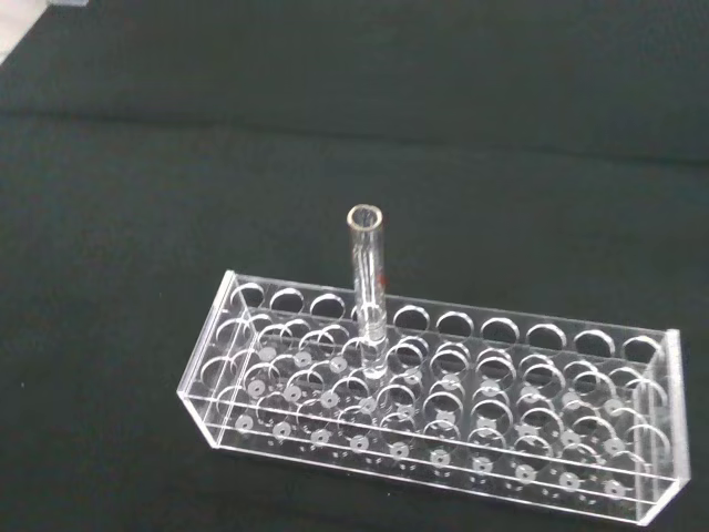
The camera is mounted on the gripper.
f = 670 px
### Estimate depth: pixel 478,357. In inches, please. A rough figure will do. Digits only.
15

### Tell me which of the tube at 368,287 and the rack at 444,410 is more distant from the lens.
rack

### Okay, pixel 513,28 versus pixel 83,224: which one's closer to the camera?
pixel 83,224

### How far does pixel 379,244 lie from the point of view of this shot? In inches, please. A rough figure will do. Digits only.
13

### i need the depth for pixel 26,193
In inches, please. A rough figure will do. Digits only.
22

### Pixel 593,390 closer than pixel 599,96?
yes

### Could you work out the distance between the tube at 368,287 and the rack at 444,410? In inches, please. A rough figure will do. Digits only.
4

